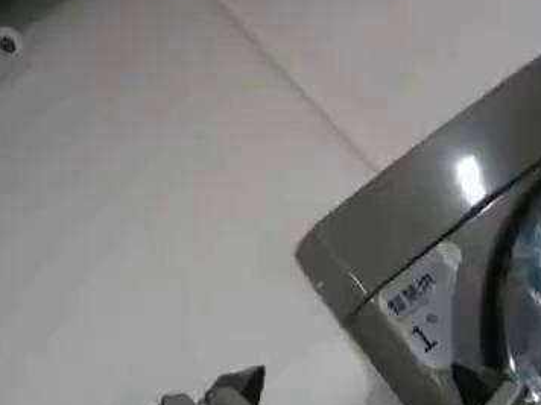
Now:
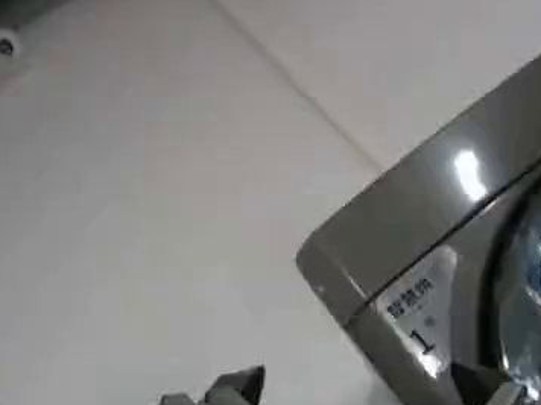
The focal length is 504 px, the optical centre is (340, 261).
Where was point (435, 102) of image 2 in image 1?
[436, 106]
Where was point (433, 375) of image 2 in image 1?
[434, 374]
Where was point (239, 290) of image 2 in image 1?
[236, 291]
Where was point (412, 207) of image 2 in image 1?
[413, 204]
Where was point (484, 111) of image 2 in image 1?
[484, 111]
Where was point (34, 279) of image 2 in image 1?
[29, 278]
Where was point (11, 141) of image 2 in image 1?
[10, 139]
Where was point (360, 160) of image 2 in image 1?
[357, 160]
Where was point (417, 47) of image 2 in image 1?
[418, 51]
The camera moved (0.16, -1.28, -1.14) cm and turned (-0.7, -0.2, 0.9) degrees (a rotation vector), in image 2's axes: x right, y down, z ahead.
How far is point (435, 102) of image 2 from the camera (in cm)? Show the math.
Match in image 1: (436, 106)
Lens distortion: small
Without the rotation = (436, 106) rotated by (0.7, 0.2, -0.9) degrees = (436, 98)
Shift in y = 98 - 102 = -4 px, too small to triangulate
Estimated depth ≈ 173.7 cm
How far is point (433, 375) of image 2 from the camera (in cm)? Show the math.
Match in image 1: (434, 374)
Lens distortion: small
Without the rotation = (434, 374) rotated by (0.7, 0.2, -0.9) degrees = (437, 366)
Shift in y = 366 - 375 = -9 px, too small to triangulate
Estimated depth ≈ 60.2 cm
